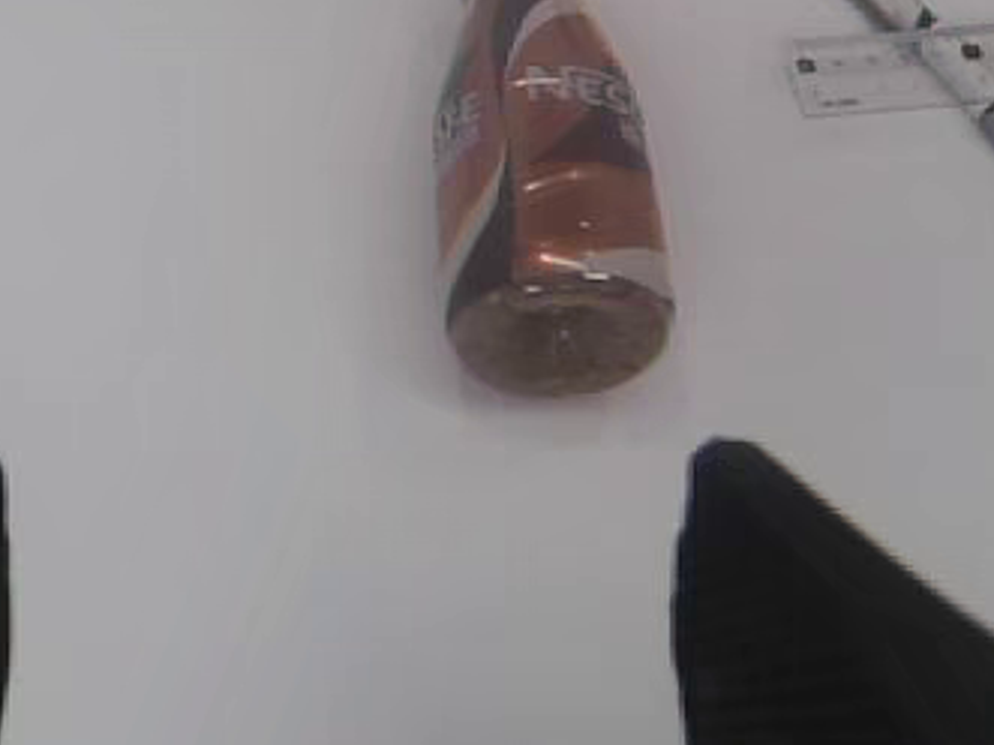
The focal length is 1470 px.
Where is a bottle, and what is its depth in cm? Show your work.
Position in the image: (548, 208)
Edges: (436, 144), (642, 130)
Span in the image = sqrt((642 - 436)^2 + (144 - 130)^2) = 206 px
True span: about 5.4 cm
Depth = focal length * true span / span in the image = 1470 * 5.4 / 206 = 38.5 cm
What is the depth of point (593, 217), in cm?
35.8
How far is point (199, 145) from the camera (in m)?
0.45
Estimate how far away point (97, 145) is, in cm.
44.7
